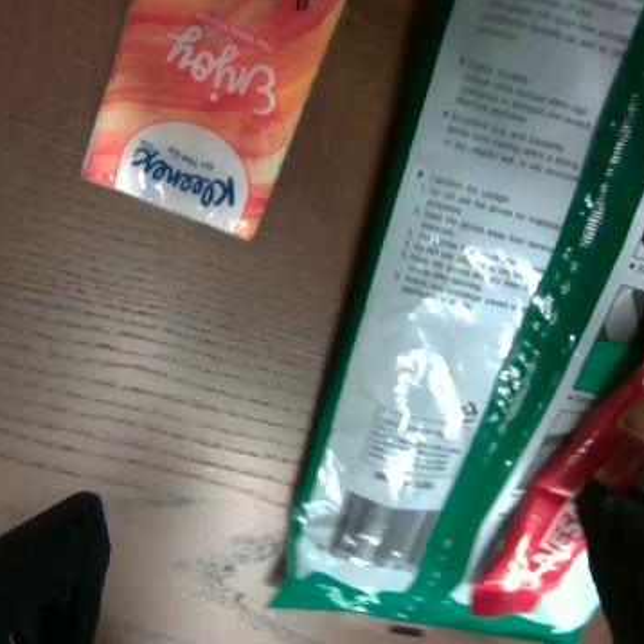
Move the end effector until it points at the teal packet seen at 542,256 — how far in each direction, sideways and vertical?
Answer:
6.3 cm right, 0.9 cm up
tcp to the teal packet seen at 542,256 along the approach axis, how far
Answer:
10.4 cm
